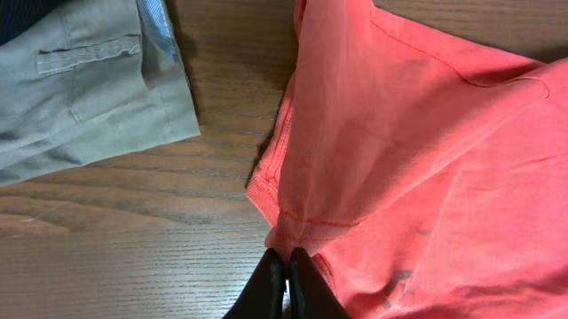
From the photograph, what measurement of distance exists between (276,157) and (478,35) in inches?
7.63

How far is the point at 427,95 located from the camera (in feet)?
0.74

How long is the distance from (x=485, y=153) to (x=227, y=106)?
8.19 inches

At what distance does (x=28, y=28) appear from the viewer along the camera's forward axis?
0.14 m

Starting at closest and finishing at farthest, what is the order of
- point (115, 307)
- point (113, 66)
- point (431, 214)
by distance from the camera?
point (113, 66) → point (115, 307) → point (431, 214)

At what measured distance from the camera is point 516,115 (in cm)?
23.0

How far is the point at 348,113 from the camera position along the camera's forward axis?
0.21 metres

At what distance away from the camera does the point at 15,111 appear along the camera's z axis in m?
0.14

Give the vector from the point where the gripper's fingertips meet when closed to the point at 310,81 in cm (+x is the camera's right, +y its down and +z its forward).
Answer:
(1.6, -8.3, 8.5)

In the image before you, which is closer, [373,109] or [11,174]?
[11,174]

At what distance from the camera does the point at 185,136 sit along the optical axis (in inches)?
7.30

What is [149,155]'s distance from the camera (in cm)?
19.9

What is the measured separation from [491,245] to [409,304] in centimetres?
8.7

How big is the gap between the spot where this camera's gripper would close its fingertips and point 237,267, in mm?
131

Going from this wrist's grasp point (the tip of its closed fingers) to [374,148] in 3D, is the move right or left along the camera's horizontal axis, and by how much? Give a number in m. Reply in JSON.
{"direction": "right", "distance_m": 0.068}

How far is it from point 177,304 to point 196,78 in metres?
0.16

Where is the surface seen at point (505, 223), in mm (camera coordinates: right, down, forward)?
(186, 54, 242)

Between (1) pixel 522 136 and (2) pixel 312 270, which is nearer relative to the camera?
(2) pixel 312 270

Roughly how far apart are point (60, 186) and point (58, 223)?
1.00 inches

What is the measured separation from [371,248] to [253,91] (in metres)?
0.15

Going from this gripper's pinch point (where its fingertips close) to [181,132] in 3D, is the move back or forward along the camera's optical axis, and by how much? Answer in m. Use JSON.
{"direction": "forward", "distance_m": 0.089}

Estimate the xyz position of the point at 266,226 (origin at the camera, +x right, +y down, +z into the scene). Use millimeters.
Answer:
(-14, 49, 214)

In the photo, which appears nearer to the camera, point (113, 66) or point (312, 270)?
point (312, 270)

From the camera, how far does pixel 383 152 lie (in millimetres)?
219

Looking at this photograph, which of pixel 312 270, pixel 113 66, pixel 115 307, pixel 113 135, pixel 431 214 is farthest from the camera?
pixel 431 214

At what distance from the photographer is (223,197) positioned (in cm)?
20.8

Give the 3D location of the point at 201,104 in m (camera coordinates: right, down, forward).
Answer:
(-0.060, -0.039, 0.203)
